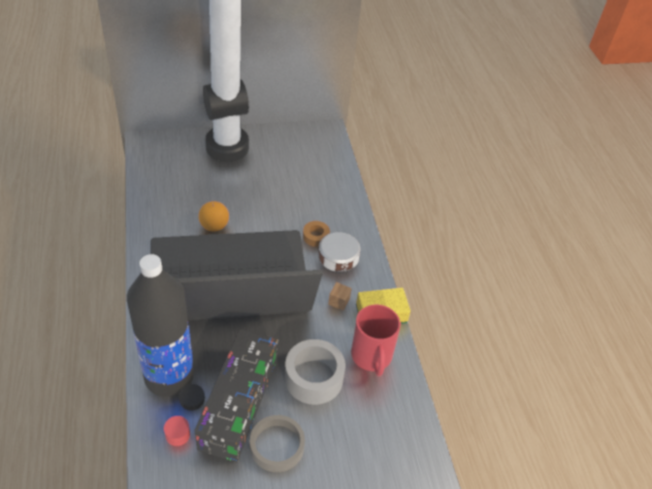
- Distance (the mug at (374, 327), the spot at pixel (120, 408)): 1.0 metres
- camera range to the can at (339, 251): 1.5 metres
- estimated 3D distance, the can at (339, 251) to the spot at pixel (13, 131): 1.8 metres
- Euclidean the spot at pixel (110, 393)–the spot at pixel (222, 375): 0.9 metres
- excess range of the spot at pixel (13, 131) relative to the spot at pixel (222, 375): 1.5 metres
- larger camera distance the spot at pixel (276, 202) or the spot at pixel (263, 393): The spot at pixel (276, 202)
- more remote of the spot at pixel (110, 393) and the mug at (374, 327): The spot at pixel (110, 393)
